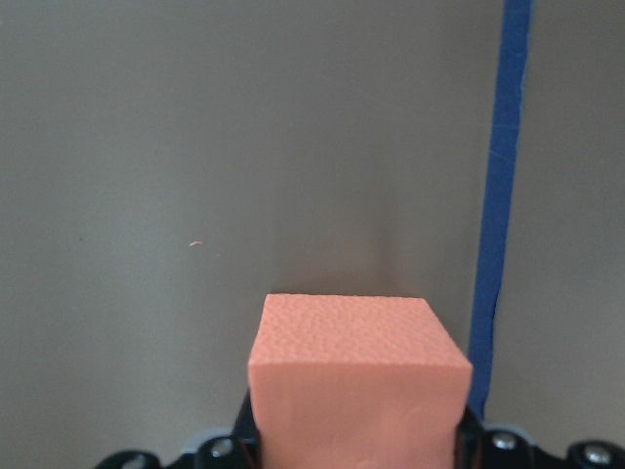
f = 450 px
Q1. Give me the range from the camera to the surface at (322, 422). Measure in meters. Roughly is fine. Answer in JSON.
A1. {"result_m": 0.12}

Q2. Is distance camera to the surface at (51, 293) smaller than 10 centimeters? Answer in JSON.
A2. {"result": false}

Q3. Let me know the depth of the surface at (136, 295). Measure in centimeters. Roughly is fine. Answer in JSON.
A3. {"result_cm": 18}

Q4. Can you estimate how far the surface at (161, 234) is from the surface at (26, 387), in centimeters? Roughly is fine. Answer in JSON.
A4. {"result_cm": 9}

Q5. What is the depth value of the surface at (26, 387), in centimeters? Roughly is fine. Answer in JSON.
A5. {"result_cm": 18}

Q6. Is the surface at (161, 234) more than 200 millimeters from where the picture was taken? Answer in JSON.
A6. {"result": false}

